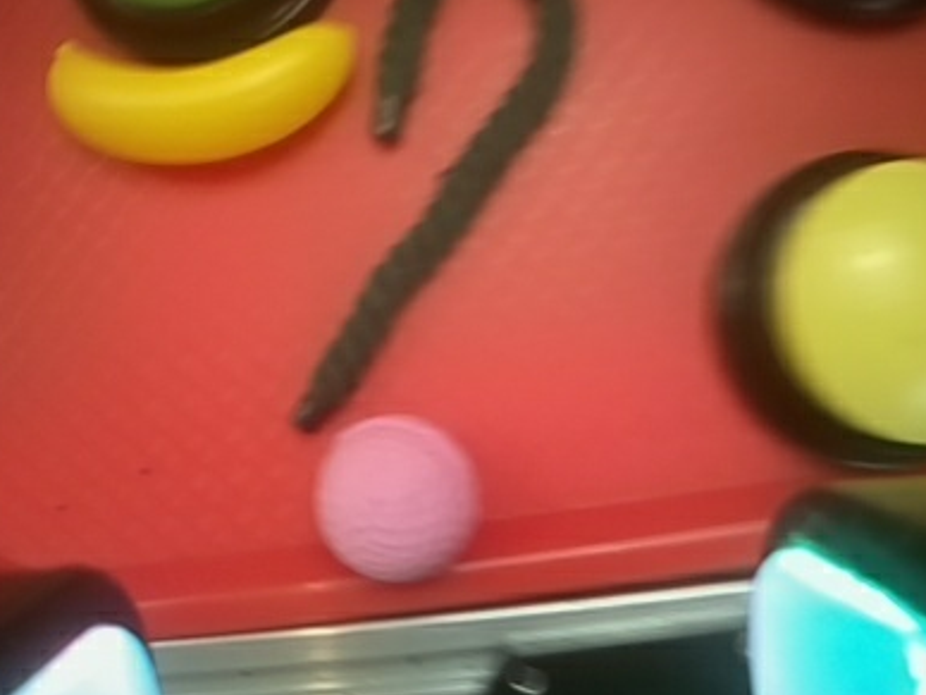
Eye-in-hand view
Q: Is the ball at pixel (397, 497) small enough across to fit a 9 centimetres opening?
A: yes
Q: What's the range from the camera to the ball at pixel (397, 497), in centimeters? Round it. Number only.
A: 19
